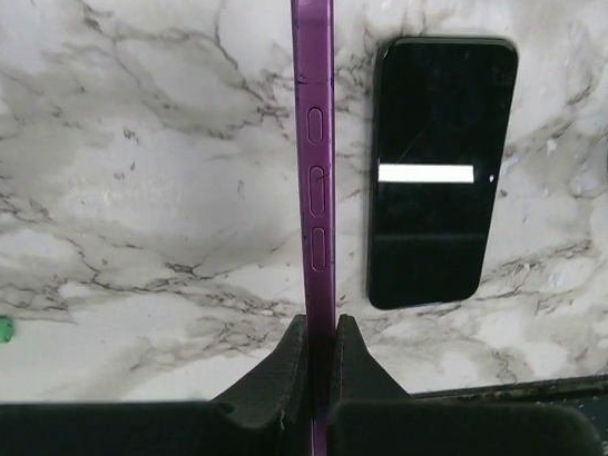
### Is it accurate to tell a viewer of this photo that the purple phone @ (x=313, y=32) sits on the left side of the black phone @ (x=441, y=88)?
yes

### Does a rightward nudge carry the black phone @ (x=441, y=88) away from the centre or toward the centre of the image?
away from the centre

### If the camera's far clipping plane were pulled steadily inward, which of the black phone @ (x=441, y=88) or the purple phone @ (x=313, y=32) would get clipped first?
the black phone

